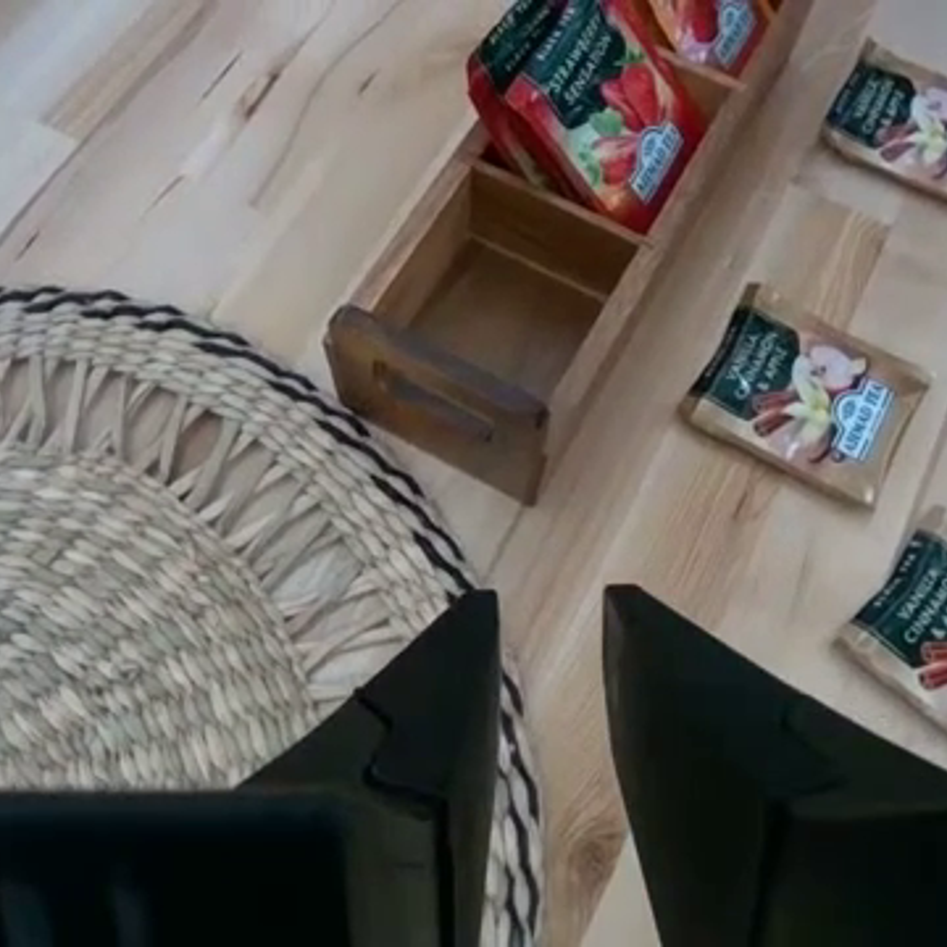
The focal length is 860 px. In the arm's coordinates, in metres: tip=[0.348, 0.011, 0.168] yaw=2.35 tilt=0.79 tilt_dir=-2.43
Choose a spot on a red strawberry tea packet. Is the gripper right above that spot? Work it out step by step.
Red strawberry tea packet: at (598, 101)
Going straight down, the gripper lands at: (479, 777)
Error right in the picture ≈ 0.035 m
Error up in the picture ≈ 0.203 m
Picture right, in the arm's axes = (cos(yaw), sin(yaw)) = (cos(2.35), sin(2.35)) = (-0.703, 0.711)
Picture up, in the arm's axes = (-sin(yaw), cos(yaw)) = (-0.711, -0.703)
Move = error right × picture right + error up × picture up = 0.035 × (-0.703, 0.711) + 0.203 × (-0.711, -0.703) = (-0.169, -0.118) m
Goal = tip + move = (0.348, 0.011) + (-0.169, -0.118) = (0.179, -0.107) m
Distance to move = √((-0.169)² + (-0.118)²) = 0.206 m
Lined up (within 0.02 m)? 0.206 ≥ 0.02, so no
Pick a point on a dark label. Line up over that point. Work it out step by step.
Dark label: at (922, 608)
Going straight down, the gripper lands at: (479, 777)
Error right in the picture ≈ 0.146 m
Error up in the picture ≈ 0.051 m
Picture right, in the arm's axes = (cos(yaw), sin(yaw)) = (cos(2.35), sin(2.35)) = (-0.703, 0.711)
Picture up, in the arm's axes = (-sin(yaw), cos(yaw)) = (-0.711, -0.703)
Move = error right × picture right + error up × picture up = 0.146 × (-0.703, 0.711) + 0.051 × (-0.711, -0.703) = (-0.139, 0.068) m
Goal = tip + move = (0.348, 0.011) + (-0.139, 0.068) = (0.209, 0.079) m
Distance to move = √((-0.139)² + 0.068²) = 0.155 m
Already lined up (within 0.02 m)? 0.155 ≥ 0.02, so no
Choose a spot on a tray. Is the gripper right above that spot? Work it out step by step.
Tray: at (482, 327)
Going straight down, the gripper lands at: (479, 777)
Error right in the picture ≈ 0.000 m
Error up in the picture ≈ 0.153 m
Picture right, in the arm's axes = (cos(yaw), sin(yaw)) = (cos(2.35), sin(2.35)) = (-0.703, 0.711)
Picture up, in the arm's axes = (-sin(yaw), cos(yaw)) = (-0.711, -0.703)
Move = error right × picture right + error up × picture up = 0.000 × (-0.703, 0.711) + 0.153 × (-0.711, -0.703) = (-0.109, -0.108) m
Goal = tip + move = (0.348, 0.011) + (-0.109, -0.108) = (0.239, -0.097) m
Distance to move = √((-0.109)² + (-0.108)²) = 0.153 m
Lined up (within 0.02 m)? 0.153 ≥ 0.02, so no
